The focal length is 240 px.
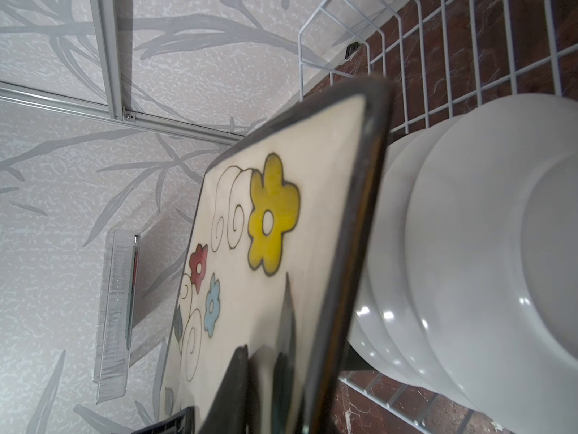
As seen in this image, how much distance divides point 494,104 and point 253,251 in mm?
173

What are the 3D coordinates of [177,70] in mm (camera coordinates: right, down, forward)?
(-248, -303, 518)

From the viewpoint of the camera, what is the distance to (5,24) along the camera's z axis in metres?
0.378

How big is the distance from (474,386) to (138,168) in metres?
0.779

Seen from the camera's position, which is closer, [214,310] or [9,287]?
[214,310]

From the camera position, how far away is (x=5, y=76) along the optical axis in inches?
18.99

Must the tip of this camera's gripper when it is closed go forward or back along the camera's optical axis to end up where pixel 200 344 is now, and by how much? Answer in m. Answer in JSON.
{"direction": "forward", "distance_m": 0.048}

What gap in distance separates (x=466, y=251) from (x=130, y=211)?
740 mm

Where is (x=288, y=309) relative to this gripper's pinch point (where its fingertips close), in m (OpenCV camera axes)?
(0.010, -0.025, -0.019)

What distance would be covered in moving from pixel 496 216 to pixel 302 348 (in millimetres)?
135

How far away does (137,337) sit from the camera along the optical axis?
0.624 metres

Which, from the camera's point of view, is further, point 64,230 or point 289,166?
point 64,230

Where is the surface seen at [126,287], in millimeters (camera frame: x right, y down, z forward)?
(-387, 157, 543)

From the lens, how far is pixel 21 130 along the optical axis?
1.734ft

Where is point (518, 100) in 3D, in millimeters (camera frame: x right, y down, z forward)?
(139, -66, 165)

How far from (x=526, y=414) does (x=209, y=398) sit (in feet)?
0.551

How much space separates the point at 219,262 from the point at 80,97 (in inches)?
28.46

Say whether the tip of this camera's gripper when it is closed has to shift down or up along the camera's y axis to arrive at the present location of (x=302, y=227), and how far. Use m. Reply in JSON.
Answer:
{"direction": "up", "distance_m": 0.048}

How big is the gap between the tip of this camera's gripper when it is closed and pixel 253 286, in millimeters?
26

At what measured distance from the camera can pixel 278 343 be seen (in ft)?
0.245

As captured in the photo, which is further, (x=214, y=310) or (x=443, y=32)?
(x=443, y=32)

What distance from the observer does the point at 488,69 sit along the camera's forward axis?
0.929 ft

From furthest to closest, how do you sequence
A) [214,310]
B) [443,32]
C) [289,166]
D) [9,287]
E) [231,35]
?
[9,287], [231,35], [443,32], [214,310], [289,166]

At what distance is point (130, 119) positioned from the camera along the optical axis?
0.643 meters

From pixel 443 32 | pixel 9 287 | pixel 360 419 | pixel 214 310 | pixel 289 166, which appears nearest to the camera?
pixel 289 166

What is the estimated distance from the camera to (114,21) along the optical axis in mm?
353

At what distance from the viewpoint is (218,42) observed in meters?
0.458
